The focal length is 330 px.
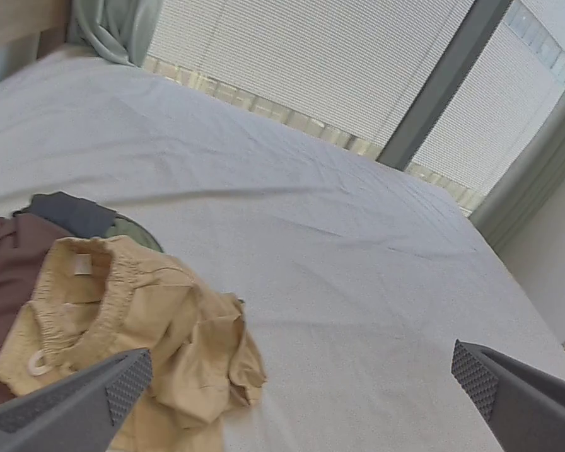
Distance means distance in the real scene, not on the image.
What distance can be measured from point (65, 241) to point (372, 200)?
3.193 feet

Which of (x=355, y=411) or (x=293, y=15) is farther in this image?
(x=293, y=15)

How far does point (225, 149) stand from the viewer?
946mm

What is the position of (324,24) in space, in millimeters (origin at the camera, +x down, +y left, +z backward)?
(-841, -174, -1210)

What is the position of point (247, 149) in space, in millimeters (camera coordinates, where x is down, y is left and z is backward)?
(-239, 111, -1005)

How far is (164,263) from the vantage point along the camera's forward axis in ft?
1.250

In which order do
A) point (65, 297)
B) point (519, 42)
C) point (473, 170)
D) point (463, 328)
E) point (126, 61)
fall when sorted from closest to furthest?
point (65, 297), point (463, 328), point (126, 61), point (519, 42), point (473, 170)

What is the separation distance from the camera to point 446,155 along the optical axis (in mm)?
1633

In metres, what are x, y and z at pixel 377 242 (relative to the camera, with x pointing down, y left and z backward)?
(0.050, -0.272, -0.921)

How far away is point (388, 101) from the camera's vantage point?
58.62 inches

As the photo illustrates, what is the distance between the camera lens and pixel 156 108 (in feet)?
3.078

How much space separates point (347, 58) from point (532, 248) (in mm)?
1706

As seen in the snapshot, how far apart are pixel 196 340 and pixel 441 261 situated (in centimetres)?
87.0

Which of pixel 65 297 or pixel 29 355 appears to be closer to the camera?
pixel 29 355

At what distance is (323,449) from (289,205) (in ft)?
1.904

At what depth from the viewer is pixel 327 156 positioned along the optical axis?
1284 mm

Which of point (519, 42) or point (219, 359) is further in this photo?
point (519, 42)

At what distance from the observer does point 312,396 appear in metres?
0.483

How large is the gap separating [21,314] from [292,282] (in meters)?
0.462

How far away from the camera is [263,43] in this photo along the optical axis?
1227mm

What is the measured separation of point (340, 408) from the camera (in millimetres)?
483

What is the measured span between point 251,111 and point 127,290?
123.9 centimetres

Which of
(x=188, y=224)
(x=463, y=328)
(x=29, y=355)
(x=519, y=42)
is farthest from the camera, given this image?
(x=519, y=42)
